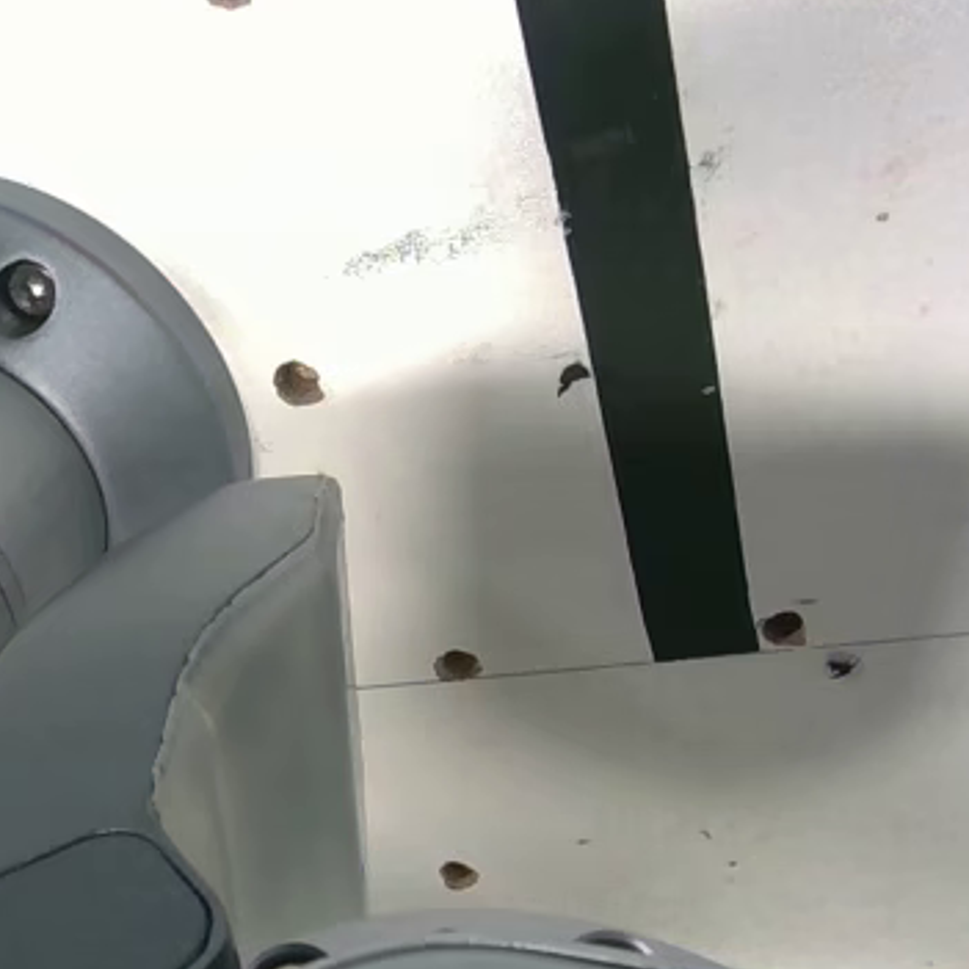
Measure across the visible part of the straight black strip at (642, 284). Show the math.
Real size ≈ 2.0 cm
Edge pixels: (579, 297), (703, 272)
Size in pixels = sqrt((703 - 579)^2 + (297 - 272)^2) = 126 px
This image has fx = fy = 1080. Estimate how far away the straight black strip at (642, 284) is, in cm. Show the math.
Depth = focal length * real size / size in pixels = 1080 * 2.0 / 126 = 17.1 cm
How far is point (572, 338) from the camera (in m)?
0.18
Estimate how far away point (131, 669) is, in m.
0.09
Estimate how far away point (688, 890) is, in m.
0.25
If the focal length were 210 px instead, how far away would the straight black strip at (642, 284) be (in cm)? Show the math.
Depth = focal length * real size / size in pixels = 210 * 2.0 / 126 = 3.3 cm
